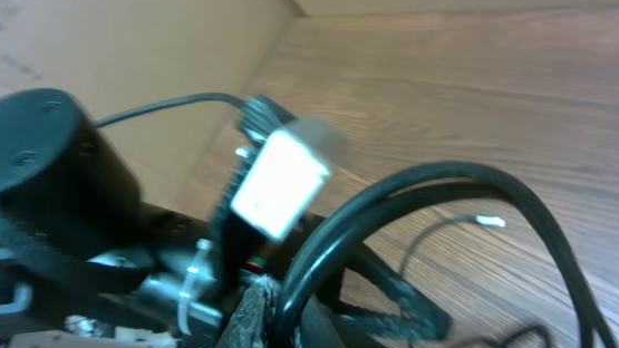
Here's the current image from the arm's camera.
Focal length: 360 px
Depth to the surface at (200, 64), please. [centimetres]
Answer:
96.1 centimetres.
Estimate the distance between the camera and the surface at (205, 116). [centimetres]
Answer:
101.2 centimetres.
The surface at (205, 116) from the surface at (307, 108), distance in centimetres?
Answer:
33.2 centimetres.
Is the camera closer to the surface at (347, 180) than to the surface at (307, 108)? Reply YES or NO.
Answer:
YES.
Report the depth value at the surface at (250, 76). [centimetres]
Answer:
106.8 centimetres.
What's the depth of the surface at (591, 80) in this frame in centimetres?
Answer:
50.7 centimetres.
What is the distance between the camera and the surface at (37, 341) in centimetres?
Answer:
37.1 centimetres.
